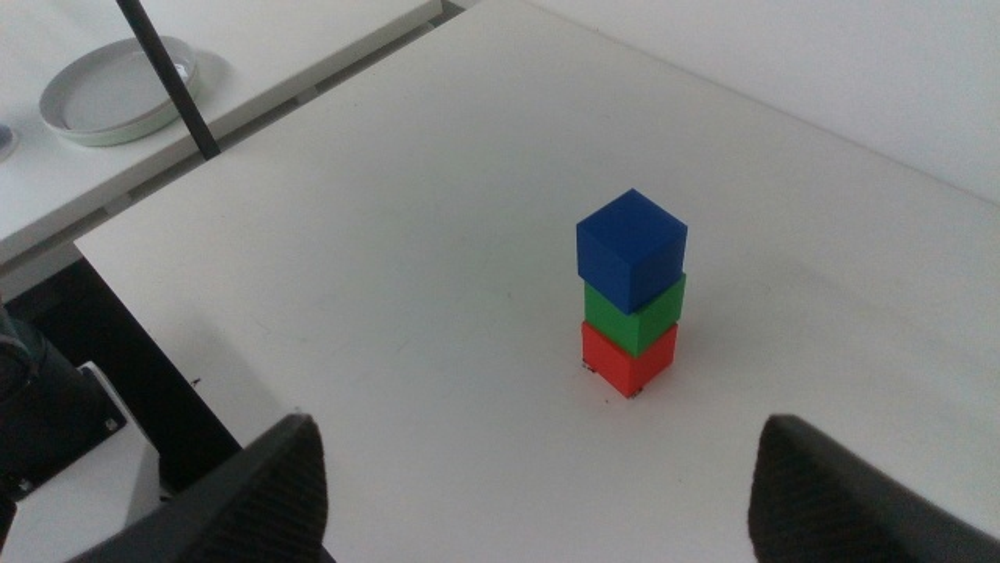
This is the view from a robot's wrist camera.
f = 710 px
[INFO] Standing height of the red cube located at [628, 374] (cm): 5.1
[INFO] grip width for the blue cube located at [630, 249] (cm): 7.0
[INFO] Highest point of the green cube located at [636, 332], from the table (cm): 10.4
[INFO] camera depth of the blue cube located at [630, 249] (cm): 42.3
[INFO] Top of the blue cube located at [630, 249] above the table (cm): 15.4
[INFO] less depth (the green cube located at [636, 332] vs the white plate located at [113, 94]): green cube
